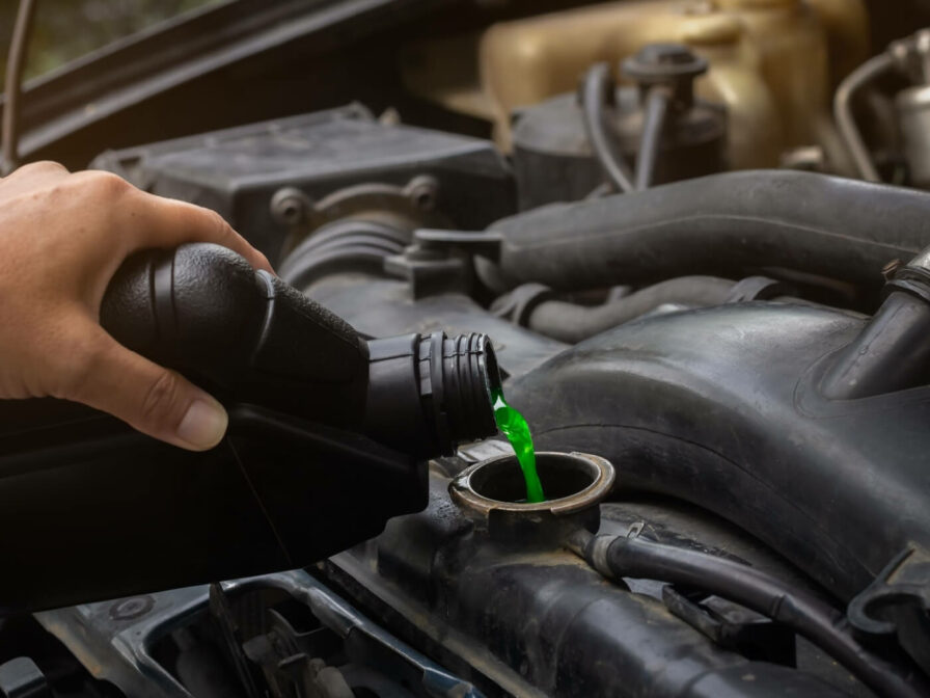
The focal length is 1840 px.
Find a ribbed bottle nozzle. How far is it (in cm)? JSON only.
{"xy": [431, 392], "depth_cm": 65.9}
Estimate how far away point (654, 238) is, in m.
0.857
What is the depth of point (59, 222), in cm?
61.9
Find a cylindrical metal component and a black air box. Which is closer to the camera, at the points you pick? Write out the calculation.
Cylindrical metal component: at (535, 519), depth: about 64.8 cm
Black air box: at (316, 169), depth: about 104.9 cm
Depths: 64.8 < 104.9
Answer: cylindrical metal component
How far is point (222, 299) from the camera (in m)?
0.611
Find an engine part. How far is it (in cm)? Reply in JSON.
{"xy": [737, 230], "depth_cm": 82.2}
